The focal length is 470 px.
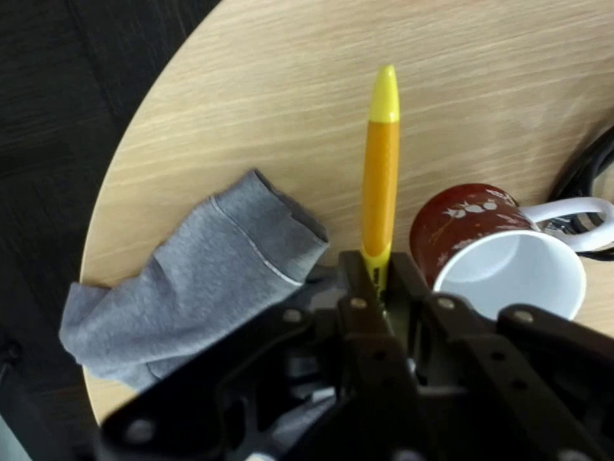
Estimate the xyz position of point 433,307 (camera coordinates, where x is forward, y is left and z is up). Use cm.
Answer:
(12.7, -3.4, -2.0)

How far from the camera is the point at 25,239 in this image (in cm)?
115.2

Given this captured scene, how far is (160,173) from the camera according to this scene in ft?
1.206

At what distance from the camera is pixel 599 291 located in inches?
16.58

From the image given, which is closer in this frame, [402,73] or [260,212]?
[402,73]

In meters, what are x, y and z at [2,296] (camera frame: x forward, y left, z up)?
(1.225, 0.815, -0.176)

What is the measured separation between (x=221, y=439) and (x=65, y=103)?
3.607 feet

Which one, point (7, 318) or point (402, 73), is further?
point (7, 318)

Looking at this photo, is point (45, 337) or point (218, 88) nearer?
point (218, 88)

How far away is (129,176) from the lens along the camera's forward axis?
1.207 ft

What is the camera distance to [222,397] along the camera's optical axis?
92mm

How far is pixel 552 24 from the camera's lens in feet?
1.066

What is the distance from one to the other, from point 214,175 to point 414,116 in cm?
15.9

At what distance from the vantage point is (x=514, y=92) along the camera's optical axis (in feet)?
1.127

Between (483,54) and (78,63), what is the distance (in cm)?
90.5

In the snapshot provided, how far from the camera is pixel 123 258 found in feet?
1.310

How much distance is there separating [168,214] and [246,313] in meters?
0.104

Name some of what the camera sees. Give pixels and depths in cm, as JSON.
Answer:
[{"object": "crumpled grey sweatshirt", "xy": [207, 269], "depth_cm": 37.4}, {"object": "yellow-orange pen", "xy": [380, 173], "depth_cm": 15.4}, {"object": "dark red floral mug", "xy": [458, 221], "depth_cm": 32.6}]
